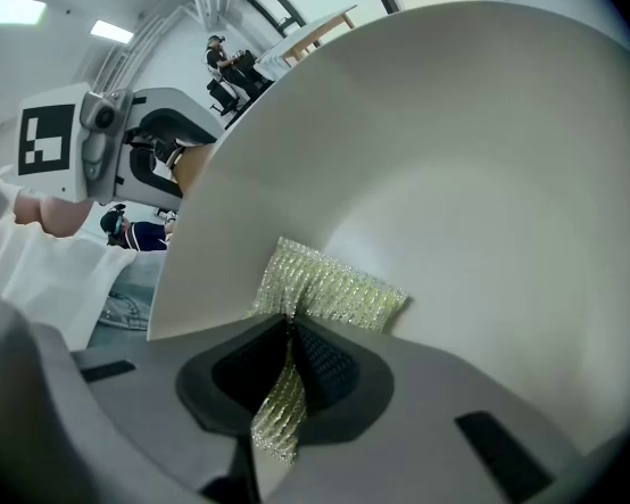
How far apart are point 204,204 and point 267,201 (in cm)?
5.3

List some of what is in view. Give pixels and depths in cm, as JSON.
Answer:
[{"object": "glittery yellow-green scrubber", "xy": [323, 287], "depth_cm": 13.1}]

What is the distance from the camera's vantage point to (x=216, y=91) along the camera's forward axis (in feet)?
7.760

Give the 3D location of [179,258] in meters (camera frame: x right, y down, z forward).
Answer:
(-0.109, 0.008, 0.114)

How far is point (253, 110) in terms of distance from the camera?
9.8cm

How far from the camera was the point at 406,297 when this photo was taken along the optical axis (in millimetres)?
126

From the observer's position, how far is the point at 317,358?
0.289ft

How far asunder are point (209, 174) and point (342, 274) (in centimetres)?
13.2

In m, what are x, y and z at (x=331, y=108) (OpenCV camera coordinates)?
(0.016, -0.113, 0.110)

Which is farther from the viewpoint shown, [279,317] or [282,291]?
[282,291]

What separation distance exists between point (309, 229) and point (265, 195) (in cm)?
4.9

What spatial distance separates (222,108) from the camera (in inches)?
108.08

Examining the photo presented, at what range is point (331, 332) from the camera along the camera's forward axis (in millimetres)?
87

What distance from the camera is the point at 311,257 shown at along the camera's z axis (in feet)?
0.442

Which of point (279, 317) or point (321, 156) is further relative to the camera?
point (321, 156)

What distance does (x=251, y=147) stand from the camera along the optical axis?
0.115 m

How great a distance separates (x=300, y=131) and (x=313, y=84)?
3.8 cm
